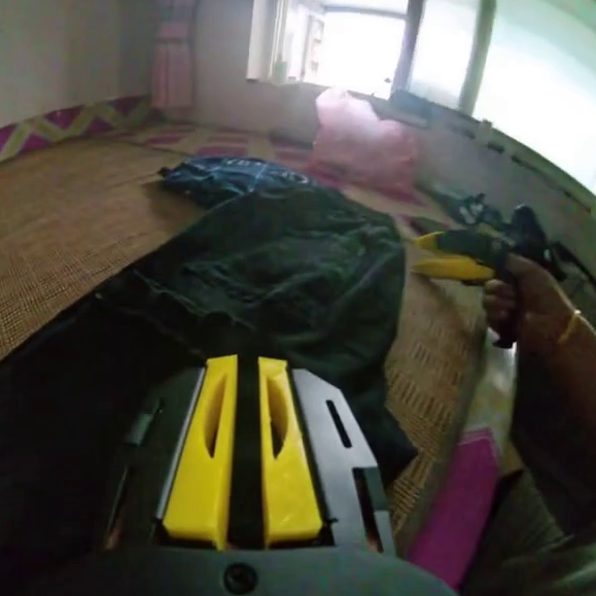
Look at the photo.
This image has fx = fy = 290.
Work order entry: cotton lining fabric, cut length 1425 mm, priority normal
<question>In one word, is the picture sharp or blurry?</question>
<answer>Blurry</answer>
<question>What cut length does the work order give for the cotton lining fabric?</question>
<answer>The cut length given is 1425 mm.</answer>
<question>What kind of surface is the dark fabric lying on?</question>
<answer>A woven mat</answer>
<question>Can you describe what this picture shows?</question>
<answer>A gripper with yellow jaws is held over dark fabric spread on a woven mat, while a person's hand holds a similar yellow-and-black gripper on the right.</answer>
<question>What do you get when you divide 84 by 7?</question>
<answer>Dividing 84 by 7 gives 12.</answer>
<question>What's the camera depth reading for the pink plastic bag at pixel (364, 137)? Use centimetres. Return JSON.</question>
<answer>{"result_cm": 108.1}</answer>
